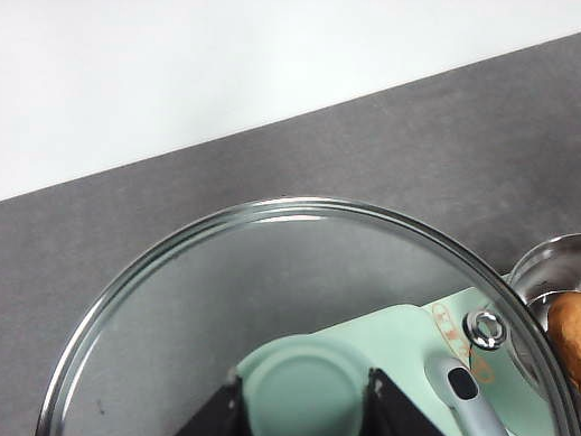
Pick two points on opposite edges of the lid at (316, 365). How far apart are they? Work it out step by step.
Physical span ≈ 14.8 cm
Opposite edges: (57, 365), (558, 365)
Apparent span = 558 − 57 = 501 px
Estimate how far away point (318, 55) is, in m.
0.588
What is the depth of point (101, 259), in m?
0.560
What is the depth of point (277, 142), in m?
0.636
